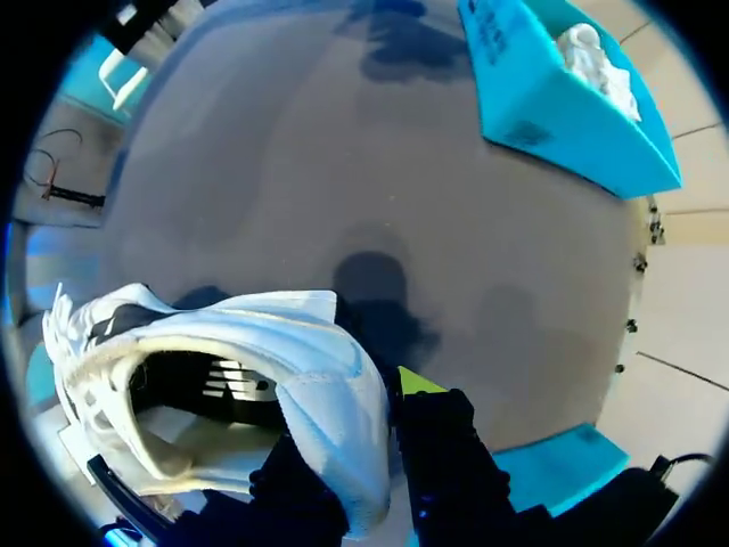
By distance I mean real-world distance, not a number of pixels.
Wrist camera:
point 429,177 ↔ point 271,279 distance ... 18.7 centimetres
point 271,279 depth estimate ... 22.1 centimetres
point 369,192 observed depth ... 21.8 centimetres
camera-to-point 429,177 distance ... 21.8 centimetres
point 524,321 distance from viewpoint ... 23.5 centimetres
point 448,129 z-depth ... 21.4 centimetres
